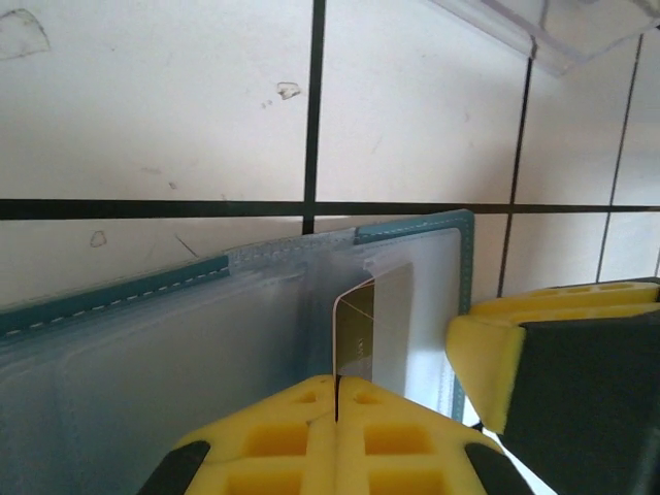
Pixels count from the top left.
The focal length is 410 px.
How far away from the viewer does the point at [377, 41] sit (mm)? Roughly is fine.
116
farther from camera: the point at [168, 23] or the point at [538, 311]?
point at [538, 311]
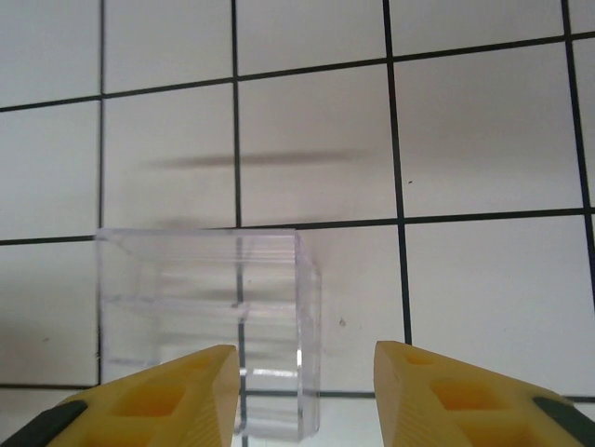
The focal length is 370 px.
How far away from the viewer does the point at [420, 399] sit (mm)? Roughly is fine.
62
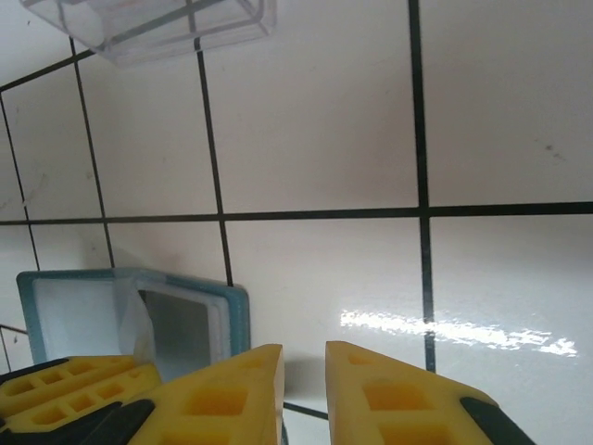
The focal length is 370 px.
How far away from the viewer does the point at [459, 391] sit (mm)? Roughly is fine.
64
